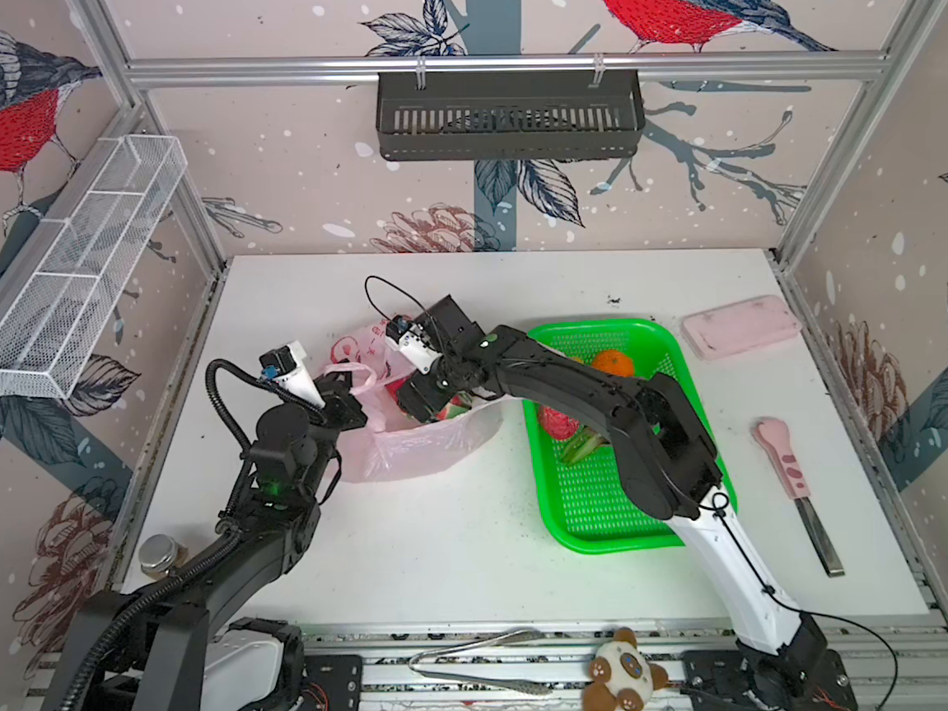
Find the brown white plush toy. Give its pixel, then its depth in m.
(621, 677), 0.725 m
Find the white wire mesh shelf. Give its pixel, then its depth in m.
(53, 333), 0.727 m
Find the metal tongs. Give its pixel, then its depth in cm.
(426, 662), 77.4 cm
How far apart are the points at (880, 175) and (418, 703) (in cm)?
106.4
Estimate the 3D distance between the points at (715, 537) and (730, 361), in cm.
53.4
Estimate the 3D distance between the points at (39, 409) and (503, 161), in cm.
83.4
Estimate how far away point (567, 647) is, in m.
0.785
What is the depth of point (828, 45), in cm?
96.2
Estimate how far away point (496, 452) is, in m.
0.972
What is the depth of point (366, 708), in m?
0.733
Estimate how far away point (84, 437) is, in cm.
88.0
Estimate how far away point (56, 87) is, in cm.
84.6
